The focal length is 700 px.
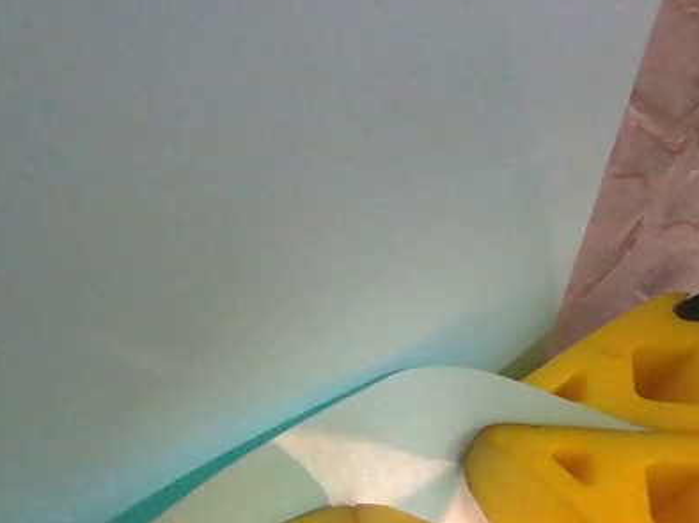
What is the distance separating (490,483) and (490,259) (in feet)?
0.109

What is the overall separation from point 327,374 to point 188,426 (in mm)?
18

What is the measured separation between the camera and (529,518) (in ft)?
0.318

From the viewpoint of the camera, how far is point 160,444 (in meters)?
0.065

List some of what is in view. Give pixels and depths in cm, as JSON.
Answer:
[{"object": "sheet", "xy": [245, 124], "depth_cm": 5.9}]

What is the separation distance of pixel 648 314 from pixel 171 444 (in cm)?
8.0

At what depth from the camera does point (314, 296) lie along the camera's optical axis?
73mm

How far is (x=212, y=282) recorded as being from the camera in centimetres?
6.3

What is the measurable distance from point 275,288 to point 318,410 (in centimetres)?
1.9

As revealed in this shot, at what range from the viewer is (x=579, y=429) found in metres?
0.097

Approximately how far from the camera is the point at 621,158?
0.121 m

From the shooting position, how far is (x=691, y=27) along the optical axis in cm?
12.4

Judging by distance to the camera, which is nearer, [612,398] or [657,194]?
[612,398]

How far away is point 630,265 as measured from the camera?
0.468 ft

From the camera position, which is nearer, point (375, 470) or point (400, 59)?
point (400, 59)

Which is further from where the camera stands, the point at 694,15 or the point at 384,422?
the point at 694,15

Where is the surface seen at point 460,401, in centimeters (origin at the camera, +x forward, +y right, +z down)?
(9.9, 1.6, 2.0)

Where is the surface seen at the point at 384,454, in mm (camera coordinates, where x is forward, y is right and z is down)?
(92, 5, 26)
